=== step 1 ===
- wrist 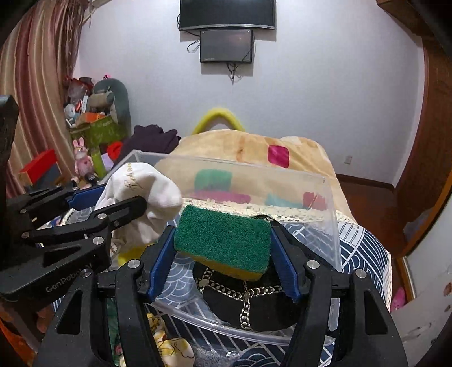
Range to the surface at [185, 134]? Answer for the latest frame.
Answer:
60.4 inches.
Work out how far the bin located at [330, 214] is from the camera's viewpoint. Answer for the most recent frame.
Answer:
5.2 inches.
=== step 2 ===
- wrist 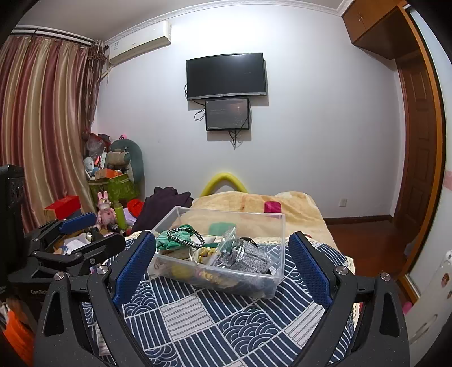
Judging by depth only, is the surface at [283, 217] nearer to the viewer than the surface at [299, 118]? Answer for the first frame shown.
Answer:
Yes.
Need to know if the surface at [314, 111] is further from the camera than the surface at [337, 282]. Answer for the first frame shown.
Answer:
Yes.
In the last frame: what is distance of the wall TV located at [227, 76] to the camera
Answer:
51.9 inches.
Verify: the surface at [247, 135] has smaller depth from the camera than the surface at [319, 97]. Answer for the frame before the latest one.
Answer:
Yes.
